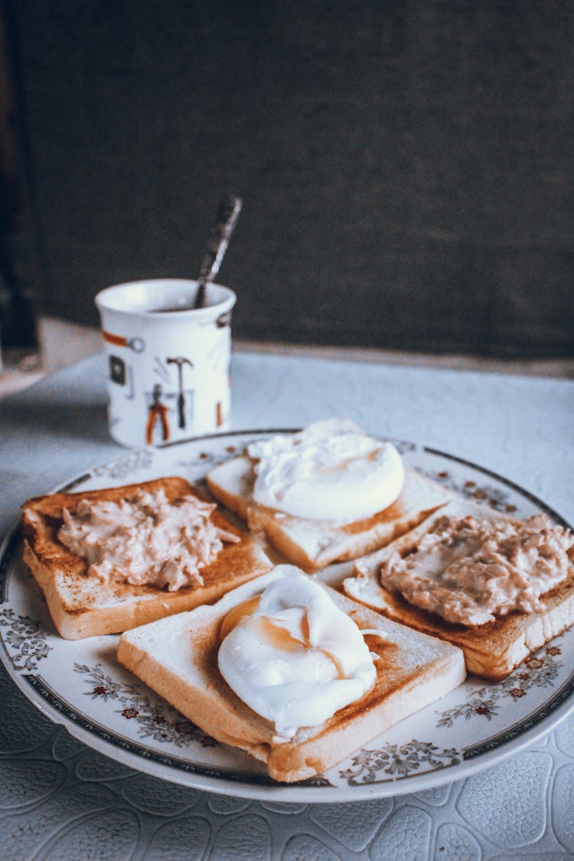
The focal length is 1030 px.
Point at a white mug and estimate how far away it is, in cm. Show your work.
Location: (166, 360)
Edges: (166, 278), (166, 443)
Apparent size = 443 − 278 = 165 px
True size ≈ 9.6 cm
Distance = focal length × true size / apparent size = 1030 × 9.6 / 165 = 59.9 cm
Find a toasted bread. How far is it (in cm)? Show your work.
Location: (242, 728)
Edges: (120, 663), (458, 683)
Apparent size = √((458 − 120)² + (683 − 663)²) = 339 px
True size ≈ 13.8 cm
Distance = focal length × true size / apparent size = 1030 × 13.8 / 339 = 41.9 cm
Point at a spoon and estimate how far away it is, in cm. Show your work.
Location: (218, 245)
Edges: (195, 308), (235, 194)
Apparent size = √((235 − 195)² + (308 − 194)²) = 121 px
True size ≈ 7.2 cm
Distance = focal length × true size / apparent size = 1030 × 7.2 / 121 = 61.3 cm
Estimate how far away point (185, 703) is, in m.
0.41
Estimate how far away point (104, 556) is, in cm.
47.4
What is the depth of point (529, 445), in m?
0.65
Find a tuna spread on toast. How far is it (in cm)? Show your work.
Location: (145, 538)
Edges: (57, 533), (239, 539)
Apparent size = √((239 − 57)² + (539 − 533)²) = 182 px
True size ≈ 8.5 cm
Distance = focal length × true size / apparent size = 1030 × 8.5 / 182 = 48.1 cm
